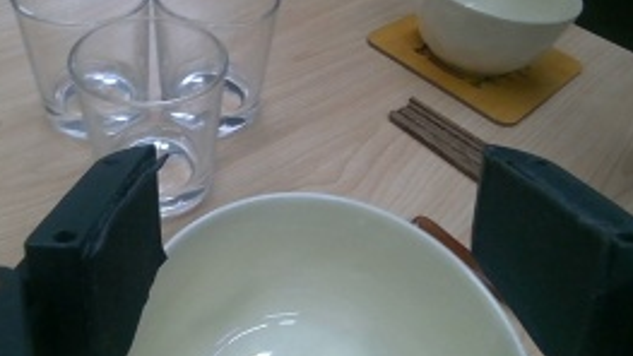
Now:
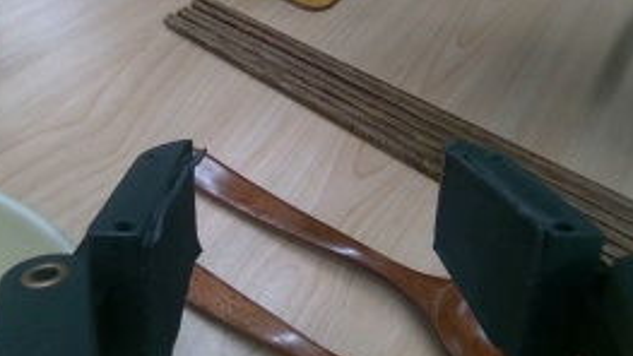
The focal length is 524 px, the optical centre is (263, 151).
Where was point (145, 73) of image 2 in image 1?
[377, 153]
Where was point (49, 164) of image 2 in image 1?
hidden
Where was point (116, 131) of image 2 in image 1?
[361, 193]
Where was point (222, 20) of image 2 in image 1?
[433, 122]
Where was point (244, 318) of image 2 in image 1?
hidden
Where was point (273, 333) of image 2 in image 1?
out of view
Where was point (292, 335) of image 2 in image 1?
out of view
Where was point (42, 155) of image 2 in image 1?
hidden
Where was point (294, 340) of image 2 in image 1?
out of view
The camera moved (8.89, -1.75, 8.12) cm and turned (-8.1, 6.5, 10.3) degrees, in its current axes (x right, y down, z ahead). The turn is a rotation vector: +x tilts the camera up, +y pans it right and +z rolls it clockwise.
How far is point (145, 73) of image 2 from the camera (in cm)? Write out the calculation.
Same point in image 1: (377, 153)
Lens distortion: small
Without the rotation = (377, 153) rotated by (8.1, -6.5, -10.3) degrees = (309, 64)
Shift in x = 309 - 145 = 164 px
Pixels from centre = 309 - 263 = 46 px
Depth = (focal length * move right - pixels from centre * move ahead) / shift = (524 * 8.89 - 46 * 8.12) / 164 = (4658.36 - 373.52) / 164 = 4284.84 / 164 = 26.1 cm
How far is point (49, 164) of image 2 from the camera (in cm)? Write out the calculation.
Same point in image 1: hidden, so can't triangulate
Estimated depth: about 22.2 cm
